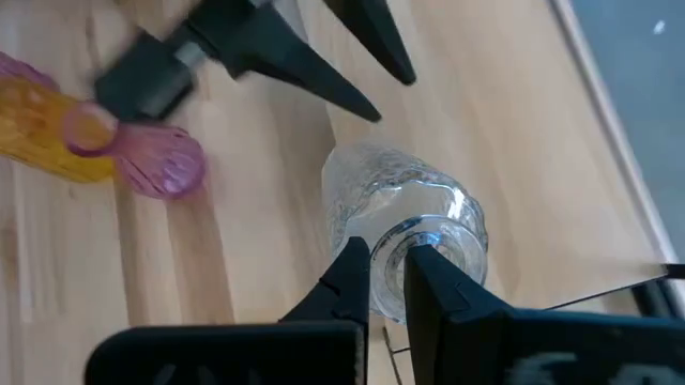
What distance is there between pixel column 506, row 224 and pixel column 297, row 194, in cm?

17.0 centimetres

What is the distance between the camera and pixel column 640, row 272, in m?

0.239 metres

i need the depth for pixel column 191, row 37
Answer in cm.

14.1 centimetres

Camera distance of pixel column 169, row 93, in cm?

14.3 centimetres

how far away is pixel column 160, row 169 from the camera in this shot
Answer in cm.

25.3 centimetres

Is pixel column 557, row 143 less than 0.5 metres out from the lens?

yes

